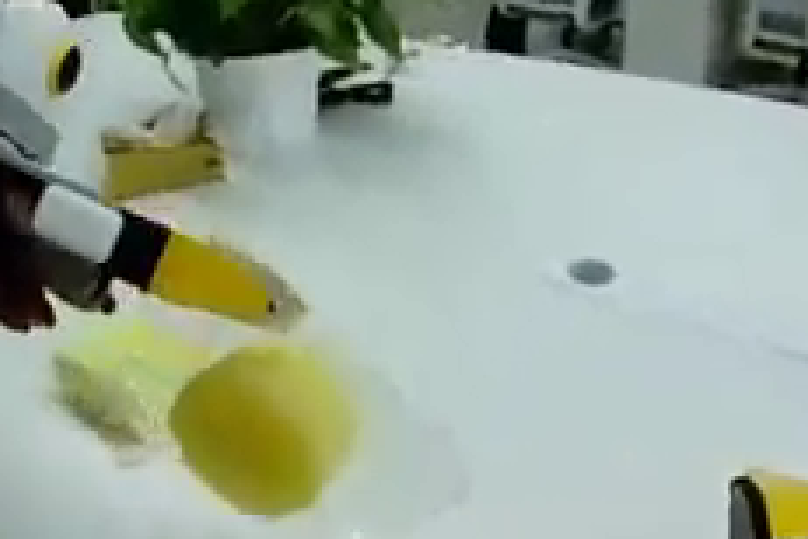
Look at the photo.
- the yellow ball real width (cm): 7
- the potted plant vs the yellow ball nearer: yellow ball
